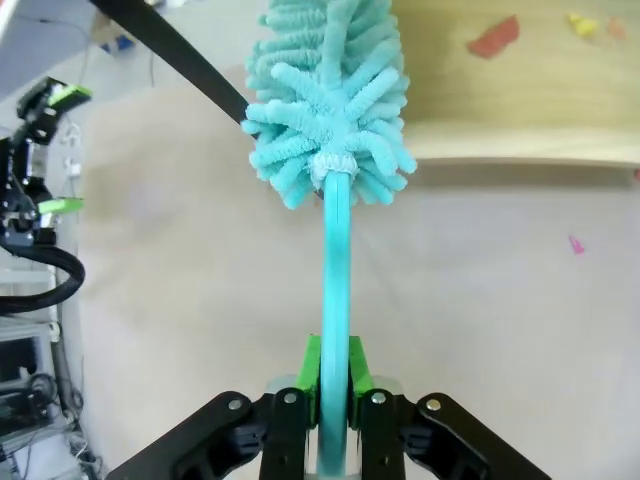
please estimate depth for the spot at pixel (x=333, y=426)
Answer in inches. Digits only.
4.2
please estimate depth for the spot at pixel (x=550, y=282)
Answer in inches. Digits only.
12.1
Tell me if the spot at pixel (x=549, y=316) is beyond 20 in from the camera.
No
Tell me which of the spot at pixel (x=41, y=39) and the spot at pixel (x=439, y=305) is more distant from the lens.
spot at pixel (x=41, y=39)
